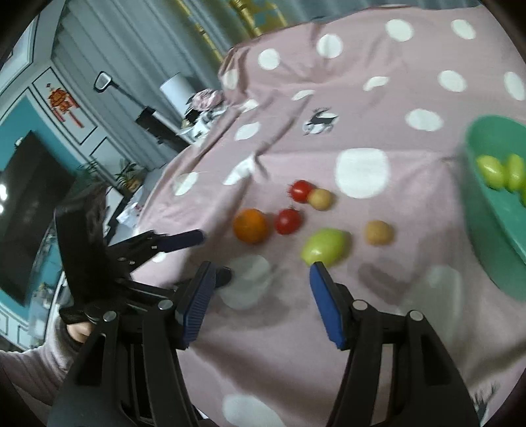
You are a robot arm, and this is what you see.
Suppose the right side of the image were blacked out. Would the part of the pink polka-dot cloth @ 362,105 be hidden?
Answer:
yes
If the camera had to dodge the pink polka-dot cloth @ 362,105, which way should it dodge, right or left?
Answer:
left
